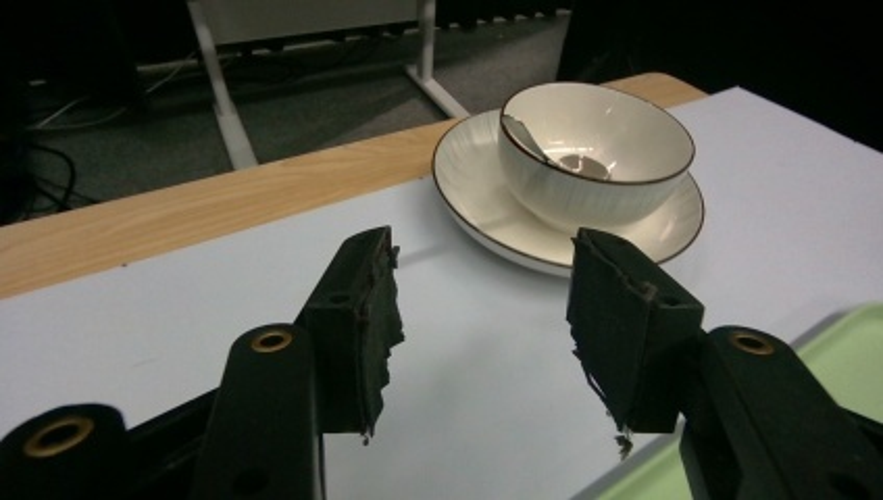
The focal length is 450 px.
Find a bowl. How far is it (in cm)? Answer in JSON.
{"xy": [596, 148], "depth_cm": 31.4}
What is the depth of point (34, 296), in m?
0.248
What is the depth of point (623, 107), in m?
0.303
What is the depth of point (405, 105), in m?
1.694
